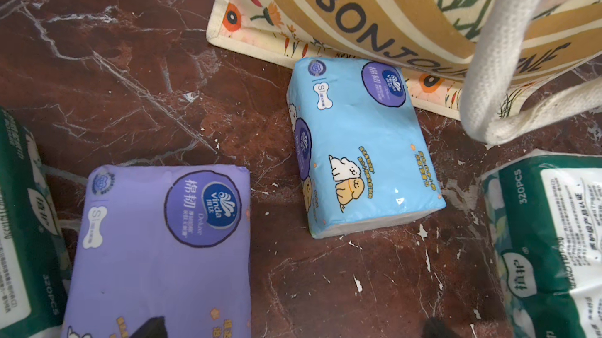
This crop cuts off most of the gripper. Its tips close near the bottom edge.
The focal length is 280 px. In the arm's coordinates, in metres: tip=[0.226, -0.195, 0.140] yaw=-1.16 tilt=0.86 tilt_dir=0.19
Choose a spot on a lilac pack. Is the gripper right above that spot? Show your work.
Lilac pack: at (162, 257)
Spot straight below the gripper: (253, 310)
Gap right in the picture ≈ -0.059 m
Gap up in the picture ≈ 0.029 m
Picture right, in the arm's axes = (cos(yaw), sin(yaw)) = (cos(-1.16), sin(-1.16)) = (0.399, -0.917)
Picture up, in the arm's axes = (-sin(yaw), cos(yaw)) = (0.917, 0.399)
Move = gap right * picture right + gap up * picture up = -0.059 * (0.399, -0.917) + 0.029 * (0.917, 0.399) = (0.003, 0.066) m
Goal = tip + move = (0.226, -0.195) + (0.003, 0.066) = (0.229, -0.129) m
Length of the move = sqrt(0.003^2 + 0.066^2) = 0.066 m
Lined up (within 0.02 m)? 0.066 >= 0.02, so no
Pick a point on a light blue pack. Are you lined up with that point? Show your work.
Light blue pack: at (366, 170)
Spot straight below the gripper: (253, 310)
Gap right in the picture ≈ 0.070 m
Gap up in the picture ≈ 0.091 m
Picture right, in the arm's axes = (cos(yaw), sin(yaw)) = (cos(-1.16), sin(-1.16)) = (0.399, -0.917)
Picture up, in the arm's axes = (-sin(yaw), cos(yaw)) = (0.917, 0.399)
Move = gap right * picture right + gap up * picture up = 0.070 * (0.399, -0.917) + 0.091 * (0.917, 0.399) = (0.111, -0.028) m
Goal = tip + move = (0.226, -0.195) + (0.111, -0.028) = (0.337, -0.223) m
Length of the move = sqrt(0.111^2 + (-0.028)^2) = 0.114 m
Lined up (within 0.02 m)? 0.114 >= 0.02, so no
